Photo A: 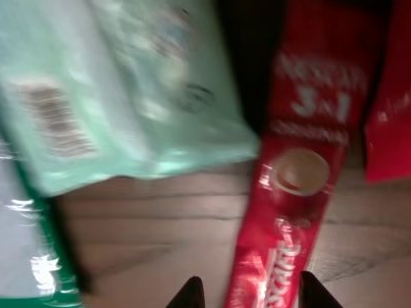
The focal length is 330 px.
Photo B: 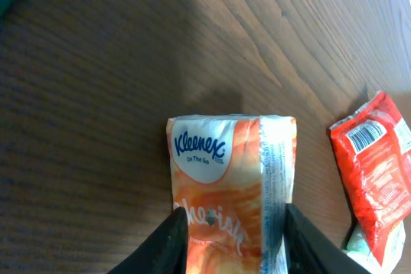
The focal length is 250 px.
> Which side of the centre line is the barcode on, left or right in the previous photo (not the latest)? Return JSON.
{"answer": "left"}
